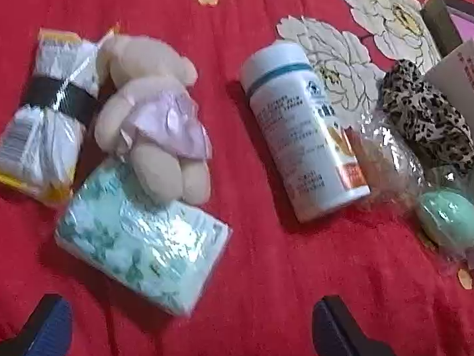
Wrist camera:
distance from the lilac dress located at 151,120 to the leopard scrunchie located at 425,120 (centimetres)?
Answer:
About 20.3 cm.
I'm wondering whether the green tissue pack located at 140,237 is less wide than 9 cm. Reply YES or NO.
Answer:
YES.
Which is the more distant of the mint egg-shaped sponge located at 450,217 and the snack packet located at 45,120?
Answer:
The mint egg-shaped sponge.
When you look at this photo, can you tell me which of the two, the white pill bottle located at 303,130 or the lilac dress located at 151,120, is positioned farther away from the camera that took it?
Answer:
The white pill bottle.
